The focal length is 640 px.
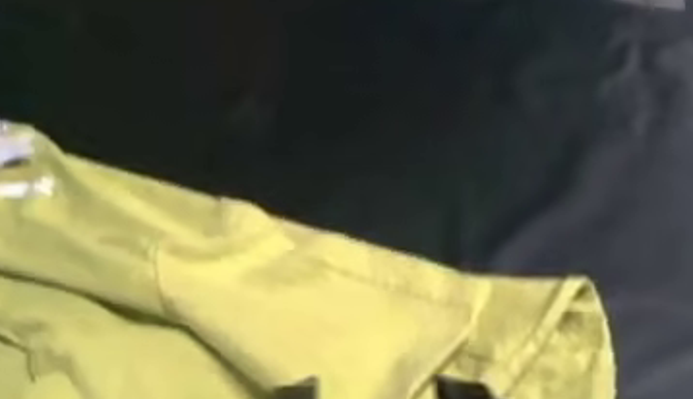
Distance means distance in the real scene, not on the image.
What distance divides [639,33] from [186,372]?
1.287 ft

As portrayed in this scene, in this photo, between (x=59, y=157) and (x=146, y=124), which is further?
(x=146, y=124)

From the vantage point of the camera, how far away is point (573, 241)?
0.337 meters

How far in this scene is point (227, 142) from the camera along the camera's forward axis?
42.5cm

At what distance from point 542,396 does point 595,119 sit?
20.6 centimetres

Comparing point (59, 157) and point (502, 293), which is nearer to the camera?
point (502, 293)

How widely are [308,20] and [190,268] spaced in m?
0.280

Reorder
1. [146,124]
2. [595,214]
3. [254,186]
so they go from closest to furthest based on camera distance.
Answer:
[595,214]
[254,186]
[146,124]

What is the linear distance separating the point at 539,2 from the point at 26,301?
42.4cm

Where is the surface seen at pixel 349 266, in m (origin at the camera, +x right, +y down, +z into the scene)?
(0.001, 0.033, 0.315)

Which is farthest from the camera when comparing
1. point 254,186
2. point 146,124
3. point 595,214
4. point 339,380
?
point 146,124

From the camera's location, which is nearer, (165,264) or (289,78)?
(165,264)

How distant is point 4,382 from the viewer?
28.9 cm

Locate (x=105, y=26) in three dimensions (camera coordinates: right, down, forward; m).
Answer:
(-0.208, -0.148, 0.559)

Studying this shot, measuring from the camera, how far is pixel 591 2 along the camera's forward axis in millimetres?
507

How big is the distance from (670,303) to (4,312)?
1.095 ft

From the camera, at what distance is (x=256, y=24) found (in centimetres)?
53.3

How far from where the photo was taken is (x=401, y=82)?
455 millimetres

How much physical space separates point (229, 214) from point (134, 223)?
0.173 feet

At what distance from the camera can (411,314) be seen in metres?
0.290

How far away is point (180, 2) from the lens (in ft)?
1.884

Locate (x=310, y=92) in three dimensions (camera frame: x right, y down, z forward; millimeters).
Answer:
(-26, -75, 458)

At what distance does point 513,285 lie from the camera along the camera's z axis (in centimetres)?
29.9
